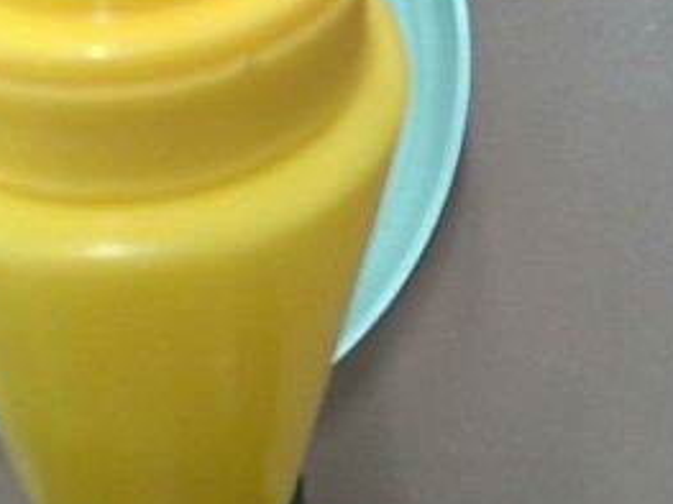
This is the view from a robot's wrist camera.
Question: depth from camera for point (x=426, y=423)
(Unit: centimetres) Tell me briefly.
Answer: Roughly 26.7cm.

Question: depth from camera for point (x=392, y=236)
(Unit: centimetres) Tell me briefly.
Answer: Roughly 24.9cm.

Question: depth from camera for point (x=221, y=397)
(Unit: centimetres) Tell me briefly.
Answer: Roughly 7.1cm.

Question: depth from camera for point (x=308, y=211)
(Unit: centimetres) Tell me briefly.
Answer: Roughly 6.3cm.

